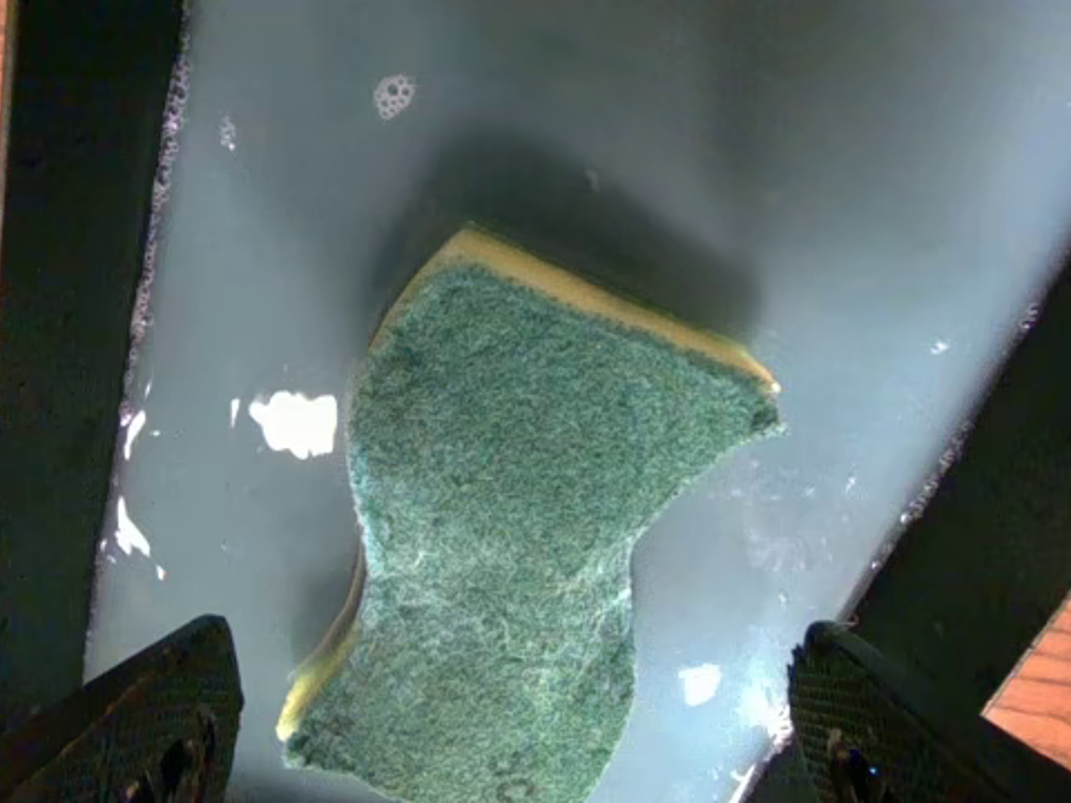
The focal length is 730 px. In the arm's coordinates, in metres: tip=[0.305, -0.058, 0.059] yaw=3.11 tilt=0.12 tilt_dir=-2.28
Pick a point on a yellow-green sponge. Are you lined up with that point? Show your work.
Yellow-green sponge: pixel (547, 402)
Spot straight below the gripper: (499, 538)
Error right in the picture ≈ 0.007 m
Error up in the picture ≈ 0.024 m
Picture right, in the arm's axes = (cos(yaw), sin(yaw)) = (cos(3.11), sin(3.11)) = (-1.000, 0.032)
Picture up, in the arm's axes = (-sin(yaw), cos(yaw)) = (-0.032, -1.000)
Move = error right × picture right + error up × picture up = 0.007 × (-1.000, 0.032) + 0.024 × (-0.032, -1.000) = (-0.008, -0.024) m
Target = tip + move = (0.305, -0.058) + (-0.008, -0.024) = (0.297, -0.082) m
Distance to move = √((-0.008)² + (-0.024)²) = 0.025 m
Lined up (within 0.02 m)? 0.025 ≥ 0.02, so no
